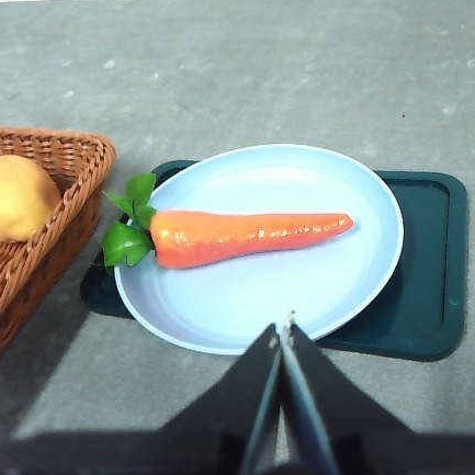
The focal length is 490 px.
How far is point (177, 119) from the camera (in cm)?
51.1
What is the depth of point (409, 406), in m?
0.279
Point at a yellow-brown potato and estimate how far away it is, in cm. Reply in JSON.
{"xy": [9, 196], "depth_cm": 34.9}
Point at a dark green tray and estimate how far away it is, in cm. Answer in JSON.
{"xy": [432, 276], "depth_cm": 33.0}
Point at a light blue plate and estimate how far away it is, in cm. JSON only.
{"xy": [252, 297], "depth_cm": 33.3}
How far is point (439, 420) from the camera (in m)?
0.272
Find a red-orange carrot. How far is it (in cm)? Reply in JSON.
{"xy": [246, 235], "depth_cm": 33.5}
